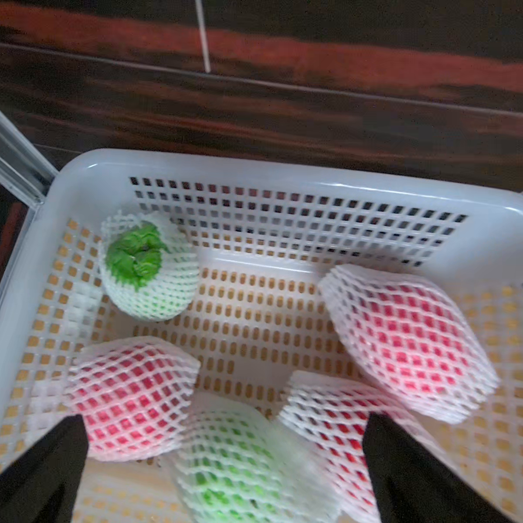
Going 2 inches along the direction the fingers point: short of the white basket located at x=289, y=176 still?
Yes
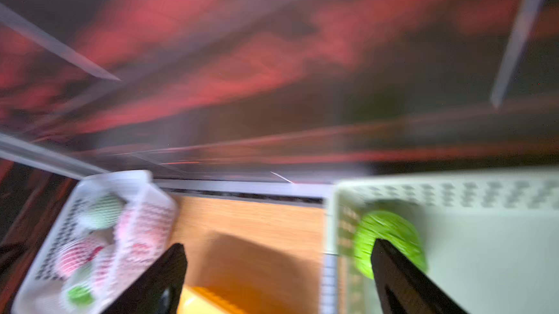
Going 7.5 inches along the direction the fingers point: short of the green basket located at x=497, y=193 still?
No
